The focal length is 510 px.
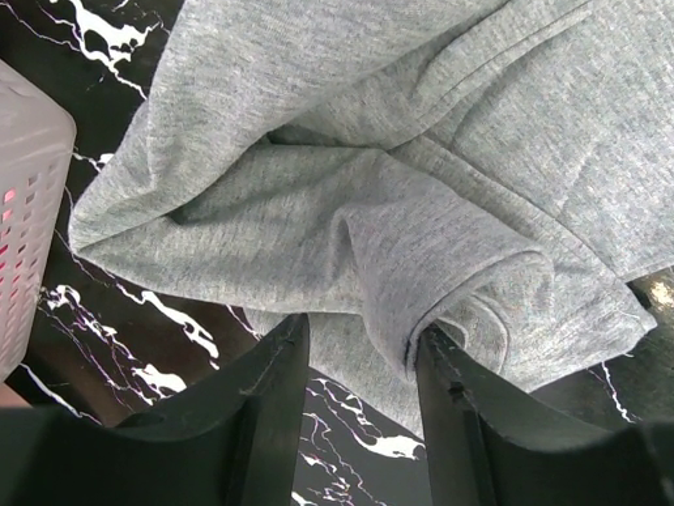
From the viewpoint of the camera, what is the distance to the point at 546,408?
8.0cm

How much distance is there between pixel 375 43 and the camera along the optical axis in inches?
5.10

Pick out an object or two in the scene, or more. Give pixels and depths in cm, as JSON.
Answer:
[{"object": "grey t-shirt", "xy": [469, 117], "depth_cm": 17.5}]

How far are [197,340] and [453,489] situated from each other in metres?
0.215

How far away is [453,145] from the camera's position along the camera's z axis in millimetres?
181

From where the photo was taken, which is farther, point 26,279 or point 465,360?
point 26,279

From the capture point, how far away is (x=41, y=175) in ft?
0.763

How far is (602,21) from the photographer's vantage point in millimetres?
147

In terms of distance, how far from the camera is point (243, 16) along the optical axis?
13.1 cm

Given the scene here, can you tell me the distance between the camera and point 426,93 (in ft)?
0.516

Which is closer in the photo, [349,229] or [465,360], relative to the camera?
[465,360]

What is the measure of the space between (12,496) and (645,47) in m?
0.177

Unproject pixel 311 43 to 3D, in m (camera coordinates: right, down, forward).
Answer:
(-0.006, -0.053, 0.131)

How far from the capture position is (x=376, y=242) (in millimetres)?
162

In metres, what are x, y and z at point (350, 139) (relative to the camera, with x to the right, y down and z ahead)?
(0.005, -0.039, 0.178)

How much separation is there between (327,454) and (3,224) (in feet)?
0.619

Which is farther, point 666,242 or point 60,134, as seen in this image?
point 60,134

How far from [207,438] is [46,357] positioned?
1.096 ft
